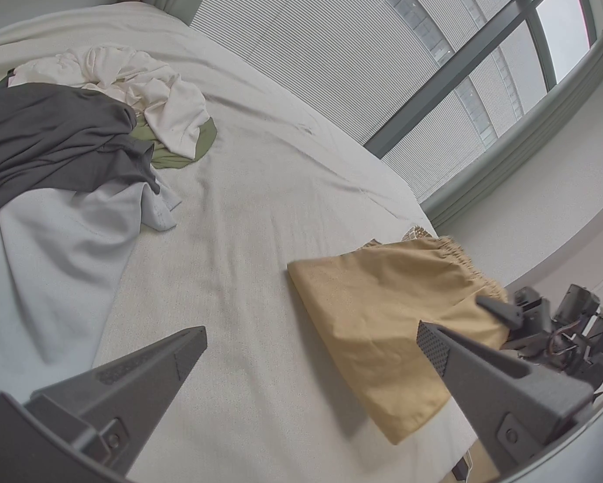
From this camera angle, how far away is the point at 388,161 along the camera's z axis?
1434 millimetres

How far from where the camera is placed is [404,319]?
0.766ft

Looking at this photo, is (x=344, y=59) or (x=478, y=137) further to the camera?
(x=478, y=137)

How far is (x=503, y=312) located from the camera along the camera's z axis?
0.663 feet

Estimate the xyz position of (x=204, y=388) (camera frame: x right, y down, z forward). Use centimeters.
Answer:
(-8.6, 13.3, 17.7)

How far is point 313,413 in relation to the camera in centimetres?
22.1

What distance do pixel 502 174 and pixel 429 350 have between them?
2119 mm

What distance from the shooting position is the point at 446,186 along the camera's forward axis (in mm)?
1578

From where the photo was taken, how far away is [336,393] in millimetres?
256

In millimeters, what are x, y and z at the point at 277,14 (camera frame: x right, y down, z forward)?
(-126, -1086, 762)

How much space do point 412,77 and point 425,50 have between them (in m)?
0.195

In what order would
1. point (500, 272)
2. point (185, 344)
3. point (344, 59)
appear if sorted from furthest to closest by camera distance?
point (500, 272), point (344, 59), point (185, 344)

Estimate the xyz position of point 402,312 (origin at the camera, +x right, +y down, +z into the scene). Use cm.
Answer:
(11.5, 8.4, 24.2)

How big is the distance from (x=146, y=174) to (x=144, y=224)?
0.186 feet

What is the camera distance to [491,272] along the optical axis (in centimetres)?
151.2

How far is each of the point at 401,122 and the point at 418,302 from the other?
4.559ft

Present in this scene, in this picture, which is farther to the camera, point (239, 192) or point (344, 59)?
point (344, 59)

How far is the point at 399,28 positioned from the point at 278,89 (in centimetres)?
81.5

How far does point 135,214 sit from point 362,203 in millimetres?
596

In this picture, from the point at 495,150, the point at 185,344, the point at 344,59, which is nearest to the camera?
the point at 185,344

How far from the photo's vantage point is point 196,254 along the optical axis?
0.816 ft

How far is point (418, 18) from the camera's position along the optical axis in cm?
79.8
